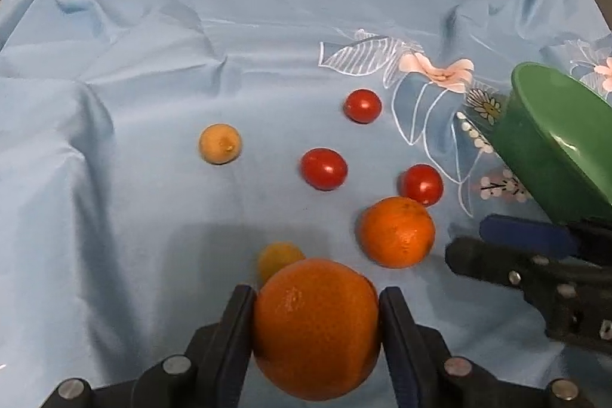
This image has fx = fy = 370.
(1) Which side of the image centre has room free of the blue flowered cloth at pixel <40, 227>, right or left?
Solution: right
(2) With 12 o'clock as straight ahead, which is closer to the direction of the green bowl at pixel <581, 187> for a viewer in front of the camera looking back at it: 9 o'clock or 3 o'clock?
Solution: 9 o'clock
